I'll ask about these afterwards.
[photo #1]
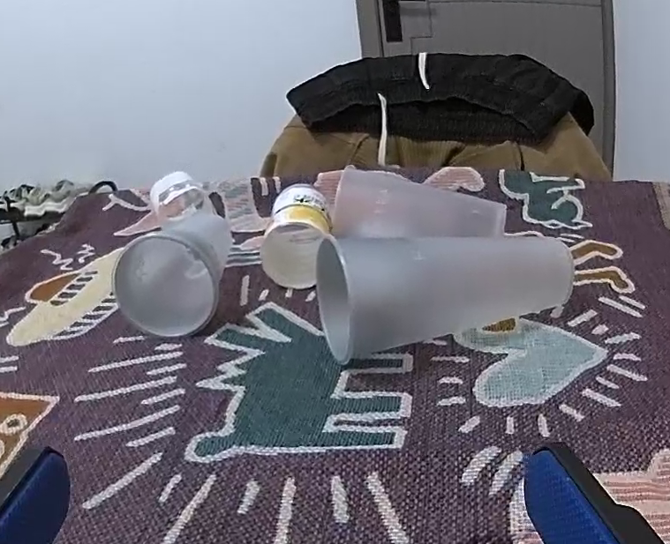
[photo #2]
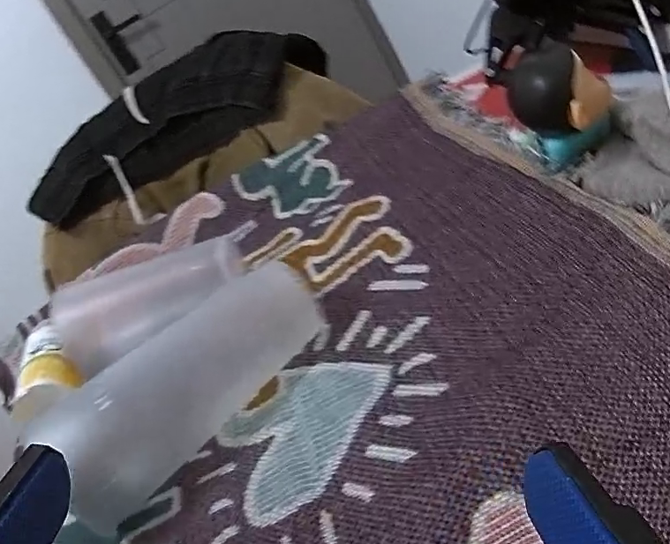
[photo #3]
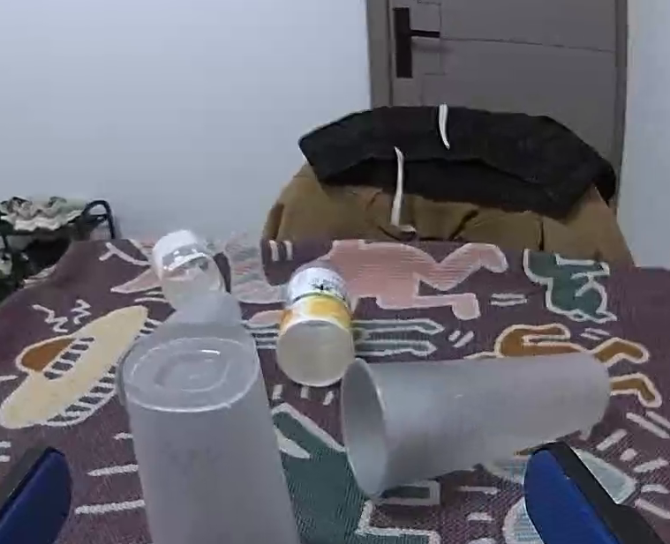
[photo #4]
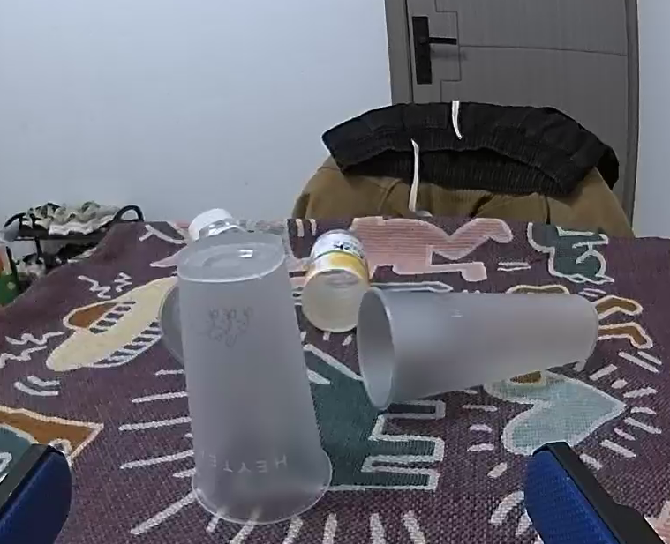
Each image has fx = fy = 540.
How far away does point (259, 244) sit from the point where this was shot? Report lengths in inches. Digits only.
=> 10.9
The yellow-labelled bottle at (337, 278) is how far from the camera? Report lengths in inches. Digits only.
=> 19.0
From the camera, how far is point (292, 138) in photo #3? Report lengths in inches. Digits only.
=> 73.5
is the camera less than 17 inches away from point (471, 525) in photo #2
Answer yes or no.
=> yes
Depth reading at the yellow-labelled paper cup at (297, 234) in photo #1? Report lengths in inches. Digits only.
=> 18.2
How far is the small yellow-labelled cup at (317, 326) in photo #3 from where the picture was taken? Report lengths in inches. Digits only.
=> 16.6
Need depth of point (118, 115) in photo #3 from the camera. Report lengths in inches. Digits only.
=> 74.6
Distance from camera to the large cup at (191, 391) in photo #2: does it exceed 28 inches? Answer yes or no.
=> no
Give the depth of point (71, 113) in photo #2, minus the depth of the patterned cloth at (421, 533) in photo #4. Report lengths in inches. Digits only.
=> 51.6
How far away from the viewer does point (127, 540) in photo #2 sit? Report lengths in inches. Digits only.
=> 10.8
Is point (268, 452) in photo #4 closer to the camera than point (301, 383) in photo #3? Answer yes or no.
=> yes
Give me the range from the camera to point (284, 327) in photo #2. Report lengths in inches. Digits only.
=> 12.6
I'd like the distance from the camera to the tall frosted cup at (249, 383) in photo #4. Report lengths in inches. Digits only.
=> 10.4
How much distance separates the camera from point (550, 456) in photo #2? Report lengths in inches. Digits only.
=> 4.0
